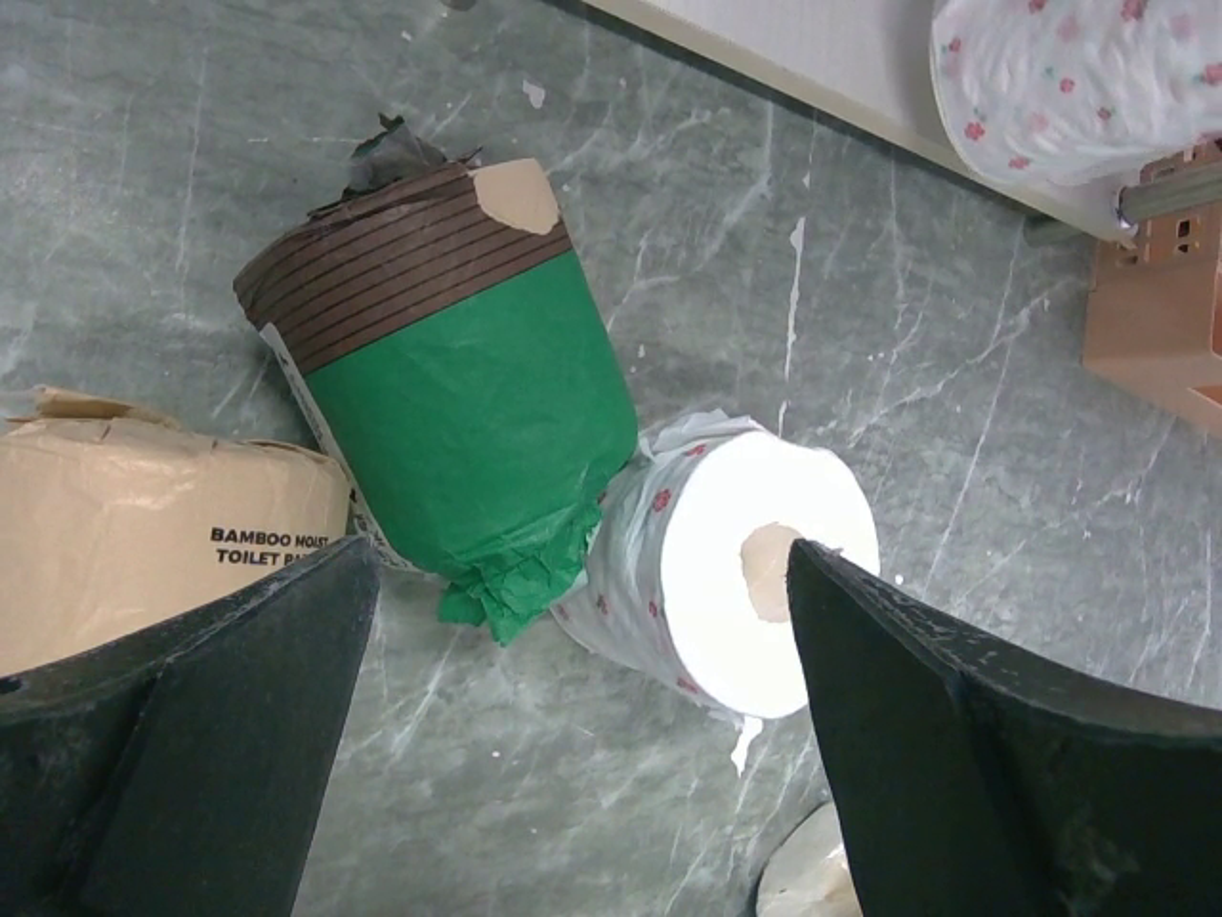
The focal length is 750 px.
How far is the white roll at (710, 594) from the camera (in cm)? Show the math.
True span: about 10.2 cm
Edge pixels: (667, 685), (783, 444)
Apparent span = sqrt((783 - 667)^2 + (685 - 444)^2) = 267 px
Distance = focal length * true span / apparent span = 750 * 10.2 / 267 = 28.7 cm
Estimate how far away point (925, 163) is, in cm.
50.7
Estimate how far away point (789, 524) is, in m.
0.29
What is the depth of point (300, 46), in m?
0.31
